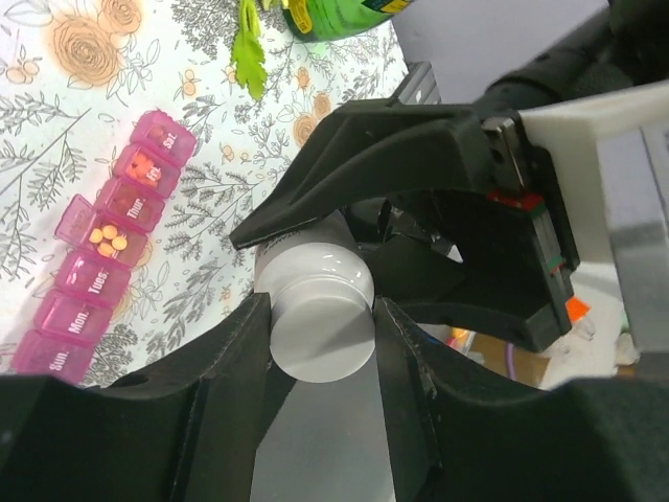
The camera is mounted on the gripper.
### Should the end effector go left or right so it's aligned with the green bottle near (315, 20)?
Left.

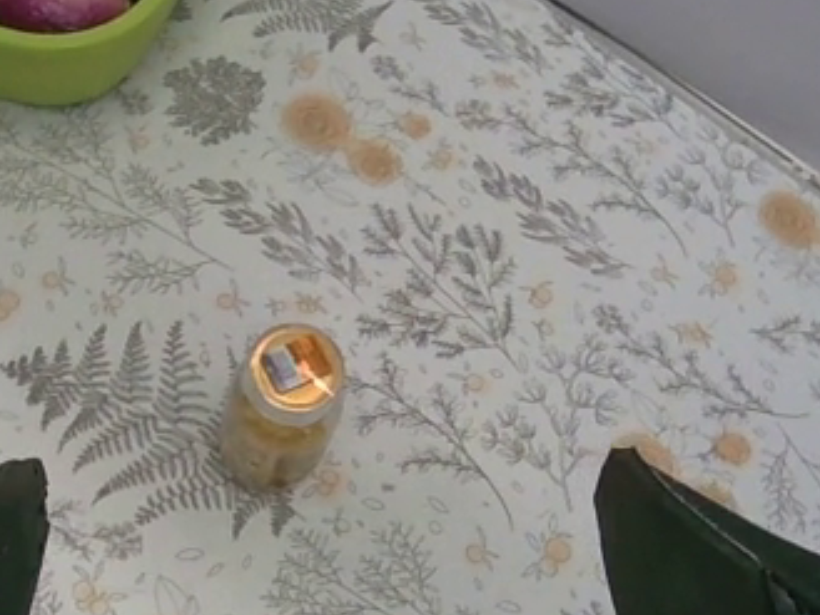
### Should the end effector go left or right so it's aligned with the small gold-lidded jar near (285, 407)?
Left.

